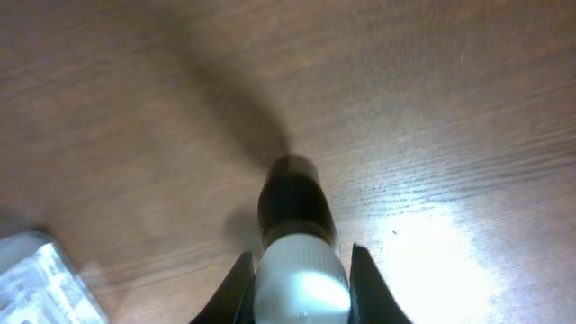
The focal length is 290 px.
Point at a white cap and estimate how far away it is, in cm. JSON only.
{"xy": [302, 293], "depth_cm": 7.4}
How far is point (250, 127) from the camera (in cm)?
21.4
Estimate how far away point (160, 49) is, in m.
0.20
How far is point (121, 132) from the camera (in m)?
0.22
